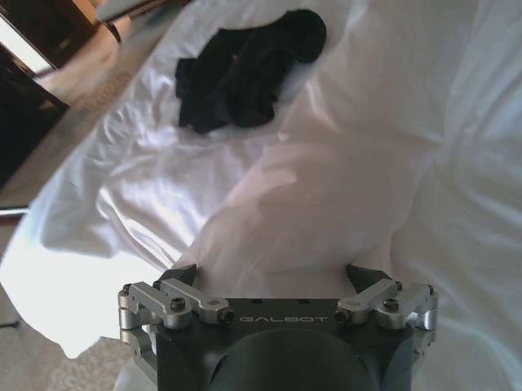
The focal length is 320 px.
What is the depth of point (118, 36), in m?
3.664
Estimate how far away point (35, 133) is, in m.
2.892
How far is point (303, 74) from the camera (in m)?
0.542
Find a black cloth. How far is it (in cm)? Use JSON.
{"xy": [227, 85], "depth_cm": 51.2}
